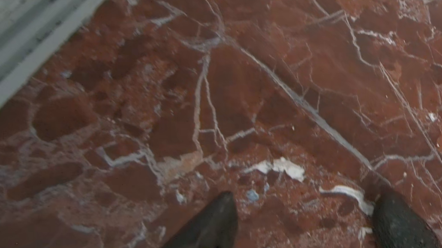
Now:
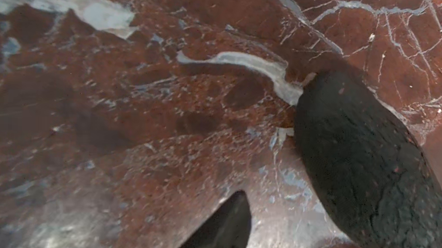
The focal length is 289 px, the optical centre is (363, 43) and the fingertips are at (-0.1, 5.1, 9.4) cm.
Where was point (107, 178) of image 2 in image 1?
out of view
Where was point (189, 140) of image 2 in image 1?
[323, 232]
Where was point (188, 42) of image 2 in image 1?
[323, 181]
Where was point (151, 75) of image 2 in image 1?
[309, 198]
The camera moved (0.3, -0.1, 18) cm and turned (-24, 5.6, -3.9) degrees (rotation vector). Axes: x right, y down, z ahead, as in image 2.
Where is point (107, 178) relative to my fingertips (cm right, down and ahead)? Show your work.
Same point in image 1: out of view, so can't triangulate
Depth ≈ 11.1 cm
Right of the camera ≈ -9.8 cm
Down from the camera ≈ 4.9 cm
Offset = (right, down, depth) − fingertips = (-9.8, 4.9, 11.1) − (-0.1, 5.1, 9.4) = (-9.7, -0.2, 1.7) cm
Between the fingers? no
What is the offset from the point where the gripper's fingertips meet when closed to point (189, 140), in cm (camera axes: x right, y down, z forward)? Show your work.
Same point in image 1: (323, 232)
Lens distortion: small
Corrected for the turn = (323, 232) rotated by (24, -5.6, 3.9) degrees = (294, 88)
Parallax in x = 294 − 189 = 105 px
Pixels from centre = 294 − 363 = -69 px
Depth = (focal length × move right − pixels from centre × move ahead) ÷ parallax = (289 × 0.3 − (-69) × 18) ÷ 105 = (86.7 − (-1242)) ÷ 105 = 1328.7 ÷ 105 = 12.7 cm
Right of the camera ≈ -7.7 cm
Down from the camera ≈ 4.0 cm
Offset = (right, down, depth) − fingertips = (-7.7, 4.0, 12.7) − (-0.1, 5.1, 9.4) = (-7.6, -1.1, 3.3) cm
Between the fingers? no
